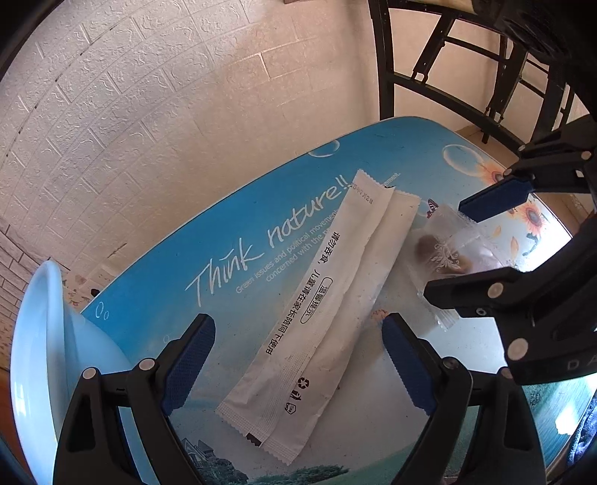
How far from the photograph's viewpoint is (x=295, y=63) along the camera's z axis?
0.40 metres

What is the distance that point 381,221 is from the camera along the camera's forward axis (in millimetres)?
138

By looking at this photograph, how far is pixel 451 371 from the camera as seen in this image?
61mm

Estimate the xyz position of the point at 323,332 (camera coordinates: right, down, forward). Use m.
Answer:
(0.013, 0.042, 0.115)

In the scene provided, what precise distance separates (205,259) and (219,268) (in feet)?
0.06

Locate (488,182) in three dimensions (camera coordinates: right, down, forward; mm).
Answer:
(169, -62, 145)

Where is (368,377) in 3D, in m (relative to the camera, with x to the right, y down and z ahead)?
(0.037, 0.066, 0.105)

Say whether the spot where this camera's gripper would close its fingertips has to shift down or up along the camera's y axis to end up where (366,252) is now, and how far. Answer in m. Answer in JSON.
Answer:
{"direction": "up", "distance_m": 0.035}

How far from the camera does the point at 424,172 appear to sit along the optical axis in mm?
167

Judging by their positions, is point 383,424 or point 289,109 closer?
point 383,424

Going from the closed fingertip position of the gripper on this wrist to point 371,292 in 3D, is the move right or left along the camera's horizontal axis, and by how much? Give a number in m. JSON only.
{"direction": "right", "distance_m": 0.040}

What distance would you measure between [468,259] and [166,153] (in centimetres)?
56.3

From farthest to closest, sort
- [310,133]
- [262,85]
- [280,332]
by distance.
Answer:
[310,133] > [262,85] > [280,332]

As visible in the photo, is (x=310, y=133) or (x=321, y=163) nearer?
(x=321, y=163)

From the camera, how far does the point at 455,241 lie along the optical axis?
0.12 metres

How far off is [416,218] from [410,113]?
30.52 inches

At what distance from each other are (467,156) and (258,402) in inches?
10.46

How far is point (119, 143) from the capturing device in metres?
0.34

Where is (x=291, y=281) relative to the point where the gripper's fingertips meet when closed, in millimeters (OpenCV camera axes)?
(-4, -17, 15)

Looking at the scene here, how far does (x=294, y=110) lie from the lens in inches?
19.61

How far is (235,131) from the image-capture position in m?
0.47

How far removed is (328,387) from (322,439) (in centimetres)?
3.2

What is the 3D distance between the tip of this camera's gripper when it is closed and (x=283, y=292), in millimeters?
18

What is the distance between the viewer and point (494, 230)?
0.12m

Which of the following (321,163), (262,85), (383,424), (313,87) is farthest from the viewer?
(313,87)

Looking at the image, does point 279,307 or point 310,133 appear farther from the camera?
point 310,133

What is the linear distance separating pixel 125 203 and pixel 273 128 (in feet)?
1.39
